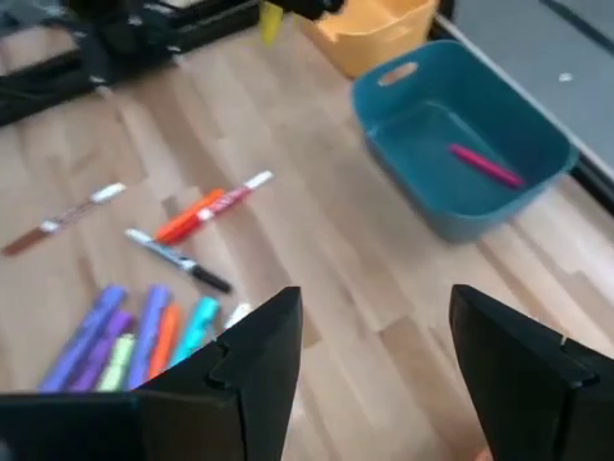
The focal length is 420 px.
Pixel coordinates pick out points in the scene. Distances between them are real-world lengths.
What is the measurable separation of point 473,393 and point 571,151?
352 millimetres

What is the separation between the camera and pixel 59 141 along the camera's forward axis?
54.9cm

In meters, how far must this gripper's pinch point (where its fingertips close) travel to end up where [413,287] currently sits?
0.30

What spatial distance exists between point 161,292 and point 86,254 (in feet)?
0.37

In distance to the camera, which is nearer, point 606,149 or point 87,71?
point 87,71

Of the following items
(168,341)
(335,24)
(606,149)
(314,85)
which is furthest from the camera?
(606,149)

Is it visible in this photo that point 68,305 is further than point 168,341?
Yes

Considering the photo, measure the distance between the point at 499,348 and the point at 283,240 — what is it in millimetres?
371

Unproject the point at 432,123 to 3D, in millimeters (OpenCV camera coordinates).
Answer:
(151, -127, 483)

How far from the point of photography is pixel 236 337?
3.04 inches

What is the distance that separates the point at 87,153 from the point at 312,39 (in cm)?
32.8

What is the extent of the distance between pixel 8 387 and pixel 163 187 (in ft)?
0.80

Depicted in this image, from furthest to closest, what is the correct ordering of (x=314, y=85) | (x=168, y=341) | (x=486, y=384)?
(x=314, y=85)
(x=168, y=341)
(x=486, y=384)

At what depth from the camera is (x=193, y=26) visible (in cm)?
60.2

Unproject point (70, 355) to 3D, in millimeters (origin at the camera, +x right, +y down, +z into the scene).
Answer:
(-215, 114, 395)

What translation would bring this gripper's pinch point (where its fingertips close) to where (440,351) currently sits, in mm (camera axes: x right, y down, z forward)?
(102, 91, 258)

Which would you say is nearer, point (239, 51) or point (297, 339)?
point (297, 339)

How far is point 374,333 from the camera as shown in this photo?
383 millimetres

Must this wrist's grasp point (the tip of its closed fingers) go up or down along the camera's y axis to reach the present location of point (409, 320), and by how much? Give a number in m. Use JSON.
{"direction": "down", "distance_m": 0.066}

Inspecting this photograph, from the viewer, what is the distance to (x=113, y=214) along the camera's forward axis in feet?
1.59

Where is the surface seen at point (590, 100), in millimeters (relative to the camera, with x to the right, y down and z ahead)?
(1164, -534, 1600)

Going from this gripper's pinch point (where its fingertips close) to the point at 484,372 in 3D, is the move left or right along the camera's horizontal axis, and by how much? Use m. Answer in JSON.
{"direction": "right", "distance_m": 0.017}

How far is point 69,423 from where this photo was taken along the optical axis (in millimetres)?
38

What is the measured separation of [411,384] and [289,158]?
281mm

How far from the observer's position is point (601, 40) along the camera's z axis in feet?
5.74

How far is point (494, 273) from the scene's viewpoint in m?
0.39

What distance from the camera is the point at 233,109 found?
1.771 ft
